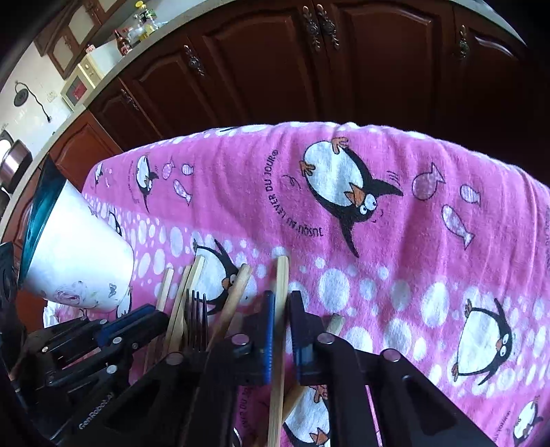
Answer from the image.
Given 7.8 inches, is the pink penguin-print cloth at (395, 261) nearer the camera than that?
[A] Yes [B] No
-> [A]
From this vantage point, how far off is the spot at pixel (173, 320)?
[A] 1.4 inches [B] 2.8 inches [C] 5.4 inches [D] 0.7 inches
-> [C]
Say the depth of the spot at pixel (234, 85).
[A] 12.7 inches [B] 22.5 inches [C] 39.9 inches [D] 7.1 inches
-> [B]
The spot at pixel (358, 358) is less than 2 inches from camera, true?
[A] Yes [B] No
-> [B]
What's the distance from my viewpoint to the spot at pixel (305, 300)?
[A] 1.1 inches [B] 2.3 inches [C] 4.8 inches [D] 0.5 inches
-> [C]
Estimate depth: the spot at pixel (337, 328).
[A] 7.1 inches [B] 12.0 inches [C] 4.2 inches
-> [C]
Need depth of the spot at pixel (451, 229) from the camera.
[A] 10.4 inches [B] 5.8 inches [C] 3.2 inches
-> [C]
